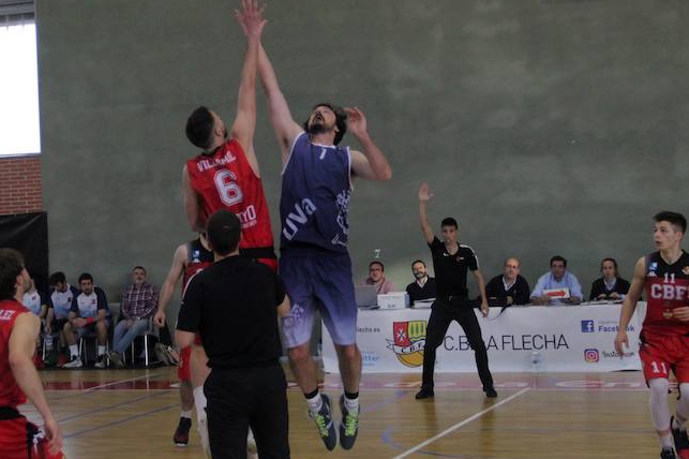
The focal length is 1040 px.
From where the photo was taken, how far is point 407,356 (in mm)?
14153

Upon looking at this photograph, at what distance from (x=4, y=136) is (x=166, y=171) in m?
3.21

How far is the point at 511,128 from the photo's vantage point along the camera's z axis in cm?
1583

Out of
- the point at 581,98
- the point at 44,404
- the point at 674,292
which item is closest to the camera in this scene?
the point at 44,404

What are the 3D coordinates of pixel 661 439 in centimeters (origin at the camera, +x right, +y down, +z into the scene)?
(211, 140, 711)

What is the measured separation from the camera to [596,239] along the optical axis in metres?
15.5

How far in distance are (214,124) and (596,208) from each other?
35.2 ft

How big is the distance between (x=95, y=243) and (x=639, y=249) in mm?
8715

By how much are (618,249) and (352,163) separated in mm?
10204

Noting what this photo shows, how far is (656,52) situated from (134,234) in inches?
343

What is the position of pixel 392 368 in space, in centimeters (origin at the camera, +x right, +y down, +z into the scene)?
(65, 189, 1428)

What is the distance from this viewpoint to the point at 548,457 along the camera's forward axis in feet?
25.5

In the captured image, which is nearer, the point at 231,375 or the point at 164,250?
the point at 231,375

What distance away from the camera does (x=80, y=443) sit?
9.08m

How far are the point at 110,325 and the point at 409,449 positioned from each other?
941cm

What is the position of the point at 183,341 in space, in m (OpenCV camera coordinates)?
(-0.73, 0.51, 4.68)

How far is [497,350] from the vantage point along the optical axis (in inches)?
549

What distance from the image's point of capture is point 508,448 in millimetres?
8153

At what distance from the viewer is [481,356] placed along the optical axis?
11228mm

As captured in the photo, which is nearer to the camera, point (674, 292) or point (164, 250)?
point (674, 292)

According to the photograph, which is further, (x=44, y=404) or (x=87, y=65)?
(x=87, y=65)

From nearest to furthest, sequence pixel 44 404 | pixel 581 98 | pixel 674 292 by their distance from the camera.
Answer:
pixel 44 404, pixel 674 292, pixel 581 98

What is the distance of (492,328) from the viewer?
548 inches
